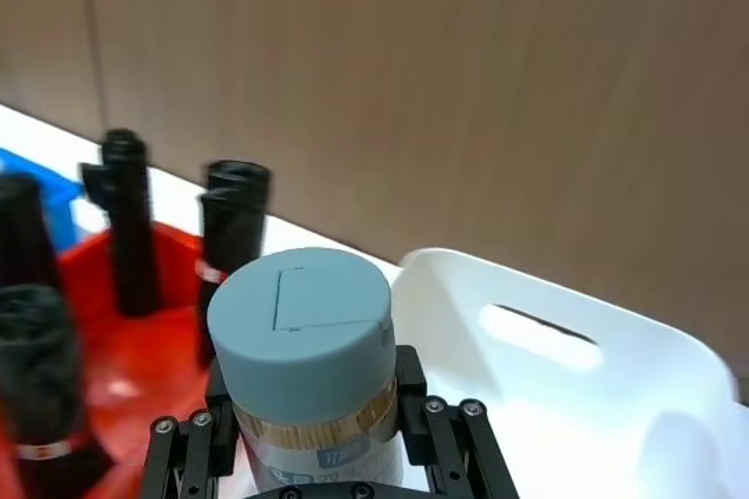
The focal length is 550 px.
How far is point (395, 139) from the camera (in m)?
0.493
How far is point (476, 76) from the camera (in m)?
0.430
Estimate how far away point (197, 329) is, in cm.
41.5
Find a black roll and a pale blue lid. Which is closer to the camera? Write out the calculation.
Black roll: pixel (29, 344), depth ≈ 22.8 cm
Pale blue lid: pixel (300, 318), depth ≈ 12.4 cm
Compare the depths: 12.4 < 22.8
Closer: pale blue lid
